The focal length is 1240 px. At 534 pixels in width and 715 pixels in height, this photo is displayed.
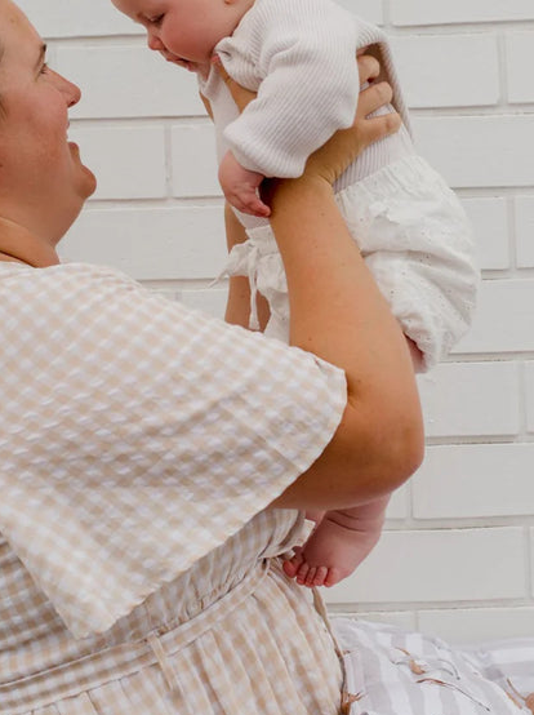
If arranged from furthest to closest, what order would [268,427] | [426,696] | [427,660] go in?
[427,660] → [426,696] → [268,427]

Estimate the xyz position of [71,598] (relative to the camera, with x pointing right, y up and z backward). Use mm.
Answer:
(-178, -219, -1151)

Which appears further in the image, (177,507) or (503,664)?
(503,664)

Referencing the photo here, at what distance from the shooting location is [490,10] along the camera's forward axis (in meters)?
1.90

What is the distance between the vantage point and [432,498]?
1953 millimetres

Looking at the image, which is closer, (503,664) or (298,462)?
(298,462)

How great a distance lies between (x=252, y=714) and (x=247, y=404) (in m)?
0.36

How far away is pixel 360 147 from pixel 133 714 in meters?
0.64

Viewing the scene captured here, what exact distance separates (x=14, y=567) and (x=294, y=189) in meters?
0.48

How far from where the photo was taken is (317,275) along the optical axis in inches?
49.0

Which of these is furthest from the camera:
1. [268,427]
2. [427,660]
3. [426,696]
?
[427,660]

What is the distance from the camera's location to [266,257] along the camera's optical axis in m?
1.48

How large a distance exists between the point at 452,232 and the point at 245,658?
0.53 meters

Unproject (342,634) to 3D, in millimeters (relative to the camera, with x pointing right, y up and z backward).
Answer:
(101, -368, -1669)

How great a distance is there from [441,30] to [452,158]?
200 millimetres

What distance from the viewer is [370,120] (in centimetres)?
137

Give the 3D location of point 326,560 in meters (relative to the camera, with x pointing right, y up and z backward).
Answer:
(0.07, -0.24, -1.49)

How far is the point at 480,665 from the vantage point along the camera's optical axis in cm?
181

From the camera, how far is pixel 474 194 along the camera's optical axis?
1922 mm

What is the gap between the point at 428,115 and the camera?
6.29ft

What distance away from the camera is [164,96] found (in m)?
1.93

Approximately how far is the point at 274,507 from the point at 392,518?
2.32 ft
